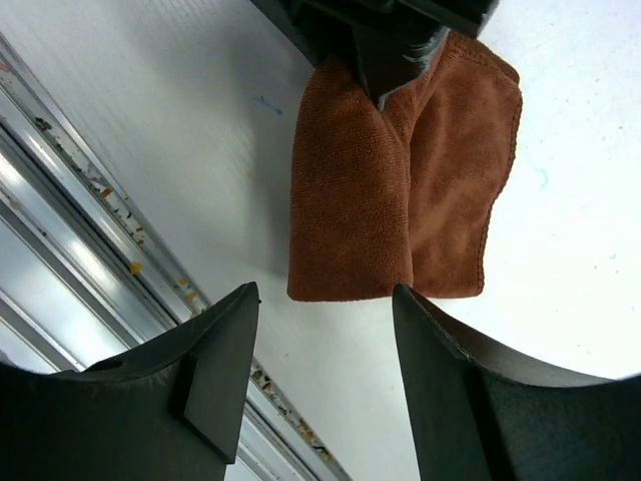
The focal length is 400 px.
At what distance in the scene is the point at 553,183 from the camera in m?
0.280

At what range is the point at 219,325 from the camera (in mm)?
100

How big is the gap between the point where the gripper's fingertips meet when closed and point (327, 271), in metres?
0.023

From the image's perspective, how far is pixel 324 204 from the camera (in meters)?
0.168

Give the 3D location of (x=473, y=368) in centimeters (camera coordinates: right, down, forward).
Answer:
(2.7, 2.3, 7.4)

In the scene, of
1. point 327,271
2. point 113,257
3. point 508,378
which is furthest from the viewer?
point 113,257

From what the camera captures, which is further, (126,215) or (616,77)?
(616,77)

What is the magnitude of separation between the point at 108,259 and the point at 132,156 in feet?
0.167

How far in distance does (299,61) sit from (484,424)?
192 mm

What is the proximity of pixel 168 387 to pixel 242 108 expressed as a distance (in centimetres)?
16.2

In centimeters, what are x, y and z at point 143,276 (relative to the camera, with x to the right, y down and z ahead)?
(-9.4, 1.5, 19.9)

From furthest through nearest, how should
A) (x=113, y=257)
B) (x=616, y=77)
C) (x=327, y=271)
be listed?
(x=616, y=77)
(x=113, y=257)
(x=327, y=271)

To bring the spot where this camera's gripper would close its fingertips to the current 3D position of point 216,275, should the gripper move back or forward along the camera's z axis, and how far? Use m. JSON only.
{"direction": "forward", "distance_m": 0.060}

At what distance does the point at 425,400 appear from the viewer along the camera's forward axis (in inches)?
4.03

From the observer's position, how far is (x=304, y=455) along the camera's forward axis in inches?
9.84

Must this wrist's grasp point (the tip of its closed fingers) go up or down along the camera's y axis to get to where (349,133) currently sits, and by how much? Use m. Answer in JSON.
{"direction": "up", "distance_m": 0.064}

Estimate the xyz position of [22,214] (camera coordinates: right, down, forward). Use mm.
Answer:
(-136, -14, 173)

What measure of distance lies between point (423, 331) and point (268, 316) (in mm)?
134

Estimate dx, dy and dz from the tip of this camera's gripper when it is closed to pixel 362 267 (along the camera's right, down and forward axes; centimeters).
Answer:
(1.5, -0.9, 1.6)

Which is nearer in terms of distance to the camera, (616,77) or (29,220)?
(29,220)

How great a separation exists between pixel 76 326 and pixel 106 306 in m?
0.016

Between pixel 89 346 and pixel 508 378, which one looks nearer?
pixel 508 378

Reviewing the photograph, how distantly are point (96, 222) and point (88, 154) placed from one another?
0.104 feet

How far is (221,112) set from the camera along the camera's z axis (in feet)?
0.639

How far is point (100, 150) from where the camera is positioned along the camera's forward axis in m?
0.180

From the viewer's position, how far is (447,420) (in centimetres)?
8.3

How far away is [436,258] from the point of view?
0.769ft
